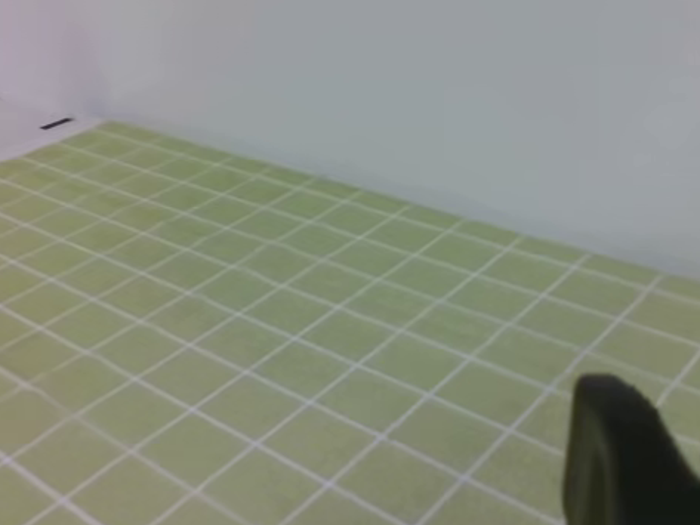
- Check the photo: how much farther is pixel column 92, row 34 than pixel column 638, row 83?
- 13.6 inches
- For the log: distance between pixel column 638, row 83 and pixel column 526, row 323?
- 6.0 inches
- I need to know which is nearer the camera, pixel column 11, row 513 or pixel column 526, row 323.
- Pixel column 11, row 513
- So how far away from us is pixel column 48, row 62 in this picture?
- 37.3 inches
